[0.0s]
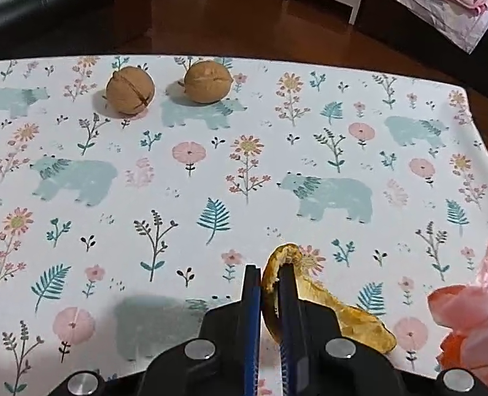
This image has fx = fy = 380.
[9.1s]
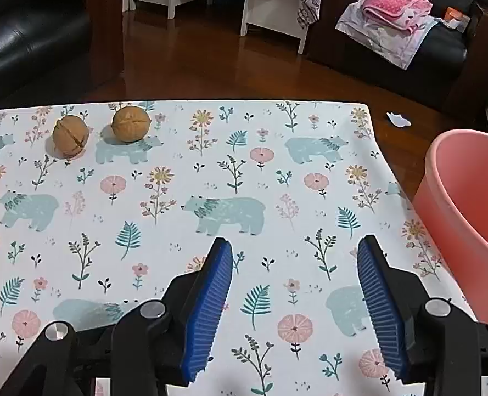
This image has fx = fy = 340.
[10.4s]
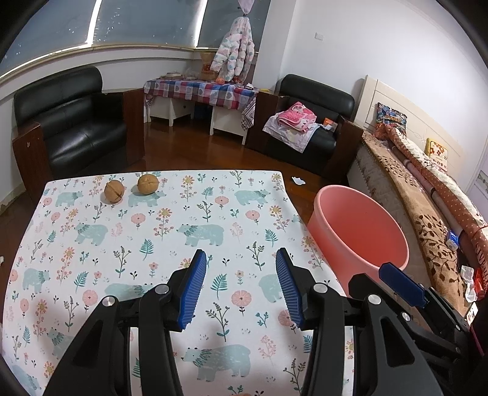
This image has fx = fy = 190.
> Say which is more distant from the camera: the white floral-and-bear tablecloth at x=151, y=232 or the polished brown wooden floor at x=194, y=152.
the polished brown wooden floor
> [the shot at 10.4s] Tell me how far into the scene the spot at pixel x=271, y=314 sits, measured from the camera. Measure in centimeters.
18.5 cm
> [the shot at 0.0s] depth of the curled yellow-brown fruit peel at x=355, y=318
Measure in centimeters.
13.4 cm
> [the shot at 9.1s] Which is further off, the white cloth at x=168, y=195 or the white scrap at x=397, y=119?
the white scrap
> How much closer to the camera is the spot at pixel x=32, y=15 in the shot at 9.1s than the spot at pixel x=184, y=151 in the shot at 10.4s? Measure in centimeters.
54.6 cm
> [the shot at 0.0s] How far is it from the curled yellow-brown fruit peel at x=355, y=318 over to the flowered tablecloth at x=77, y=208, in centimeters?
17.2 cm
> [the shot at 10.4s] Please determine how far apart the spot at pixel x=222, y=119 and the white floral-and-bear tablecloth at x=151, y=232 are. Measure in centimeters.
165.1 cm
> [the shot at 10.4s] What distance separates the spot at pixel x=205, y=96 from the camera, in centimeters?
148.5 cm
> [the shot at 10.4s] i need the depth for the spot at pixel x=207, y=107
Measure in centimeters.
203.9 cm
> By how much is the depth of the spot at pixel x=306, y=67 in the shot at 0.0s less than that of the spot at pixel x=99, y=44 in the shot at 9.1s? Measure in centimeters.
76.7 cm
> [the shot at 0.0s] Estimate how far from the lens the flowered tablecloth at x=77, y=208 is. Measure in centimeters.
21.9 cm
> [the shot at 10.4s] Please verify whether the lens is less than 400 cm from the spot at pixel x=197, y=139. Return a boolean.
true
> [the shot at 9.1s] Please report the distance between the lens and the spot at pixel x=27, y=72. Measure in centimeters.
85.3 cm
